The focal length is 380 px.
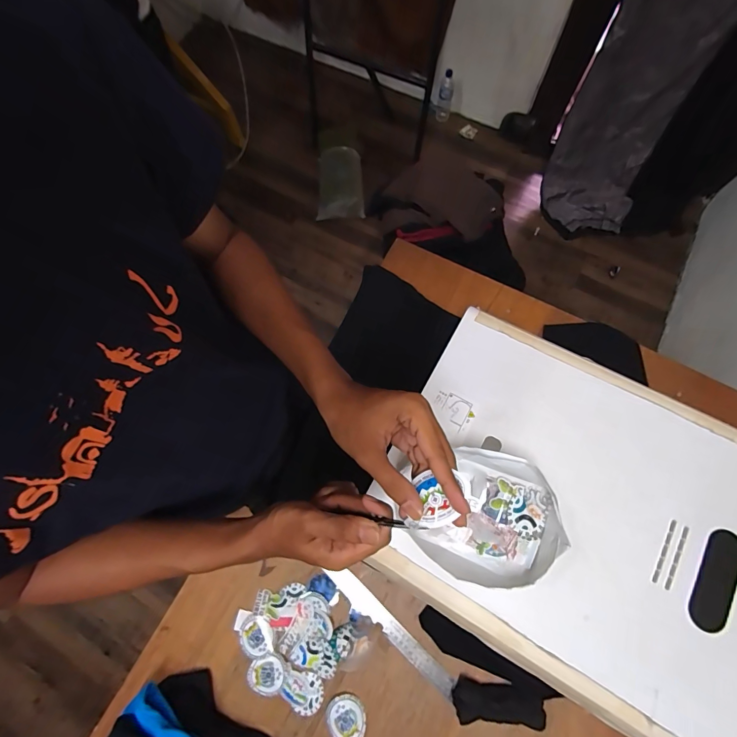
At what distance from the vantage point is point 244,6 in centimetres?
196.2

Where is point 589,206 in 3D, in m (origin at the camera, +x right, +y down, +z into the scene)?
(1.011, -0.742, 1.735)

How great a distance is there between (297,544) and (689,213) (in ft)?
7.541

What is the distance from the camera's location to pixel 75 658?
1323 millimetres

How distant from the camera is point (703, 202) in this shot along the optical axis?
5.804 feet

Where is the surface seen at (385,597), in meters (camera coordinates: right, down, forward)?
(0.028, 0.381, 0.631)

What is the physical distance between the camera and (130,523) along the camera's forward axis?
1.239 feet

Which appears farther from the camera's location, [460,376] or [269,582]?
[269,582]

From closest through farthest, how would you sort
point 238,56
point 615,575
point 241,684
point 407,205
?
point 615,575, point 241,684, point 407,205, point 238,56

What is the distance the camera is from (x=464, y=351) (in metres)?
0.572

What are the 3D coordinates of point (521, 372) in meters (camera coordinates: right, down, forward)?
(0.226, 0.006, 0.560)

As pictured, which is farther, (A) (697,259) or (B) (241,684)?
(A) (697,259)

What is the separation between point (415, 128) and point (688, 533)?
1.923 m

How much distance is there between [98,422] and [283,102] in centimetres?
220.1

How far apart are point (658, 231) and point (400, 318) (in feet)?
5.646

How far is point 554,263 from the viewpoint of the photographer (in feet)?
5.553

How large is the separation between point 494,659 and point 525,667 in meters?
0.146

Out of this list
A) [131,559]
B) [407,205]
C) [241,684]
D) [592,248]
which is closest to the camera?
[131,559]

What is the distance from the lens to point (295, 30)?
1915mm

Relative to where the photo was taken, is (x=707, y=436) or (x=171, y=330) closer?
(x=171, y=330)

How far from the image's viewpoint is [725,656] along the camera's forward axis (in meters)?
0.437

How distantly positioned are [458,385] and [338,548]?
30.5 cm

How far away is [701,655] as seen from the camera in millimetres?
440
